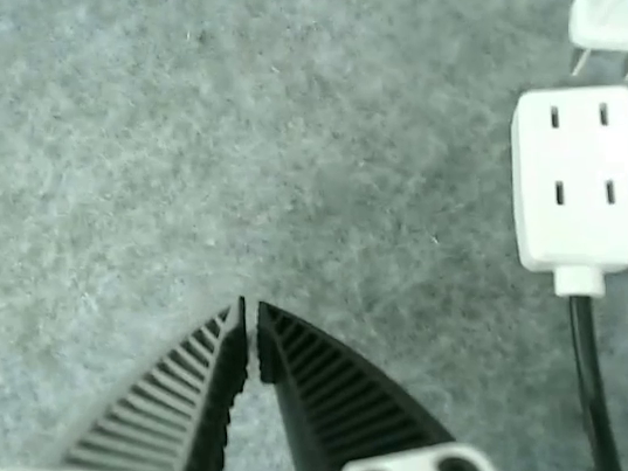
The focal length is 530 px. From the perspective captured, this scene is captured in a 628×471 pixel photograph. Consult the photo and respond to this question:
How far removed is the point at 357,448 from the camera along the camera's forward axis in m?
0.07

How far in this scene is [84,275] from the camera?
18.5 centimetres

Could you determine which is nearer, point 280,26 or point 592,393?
point 592,393

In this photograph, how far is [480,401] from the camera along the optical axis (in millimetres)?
155

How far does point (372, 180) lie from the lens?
0.562 ft

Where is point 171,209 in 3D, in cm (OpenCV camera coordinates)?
(-5.0, -0.9, 18.4)

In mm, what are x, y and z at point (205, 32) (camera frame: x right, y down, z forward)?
(-40, -75, 193)

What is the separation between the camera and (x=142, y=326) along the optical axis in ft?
0.58

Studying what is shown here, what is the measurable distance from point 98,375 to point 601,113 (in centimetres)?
17.3

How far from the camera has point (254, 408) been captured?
167mm

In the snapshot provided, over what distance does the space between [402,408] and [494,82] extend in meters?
0.12

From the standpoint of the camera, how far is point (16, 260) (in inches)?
7.56

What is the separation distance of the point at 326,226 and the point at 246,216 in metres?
0.03

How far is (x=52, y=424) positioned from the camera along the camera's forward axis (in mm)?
179

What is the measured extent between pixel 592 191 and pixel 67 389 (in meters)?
0.17

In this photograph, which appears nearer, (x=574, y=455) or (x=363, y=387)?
(x=363, y=387)

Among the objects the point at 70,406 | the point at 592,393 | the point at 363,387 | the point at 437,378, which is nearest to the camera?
the point at 363,387
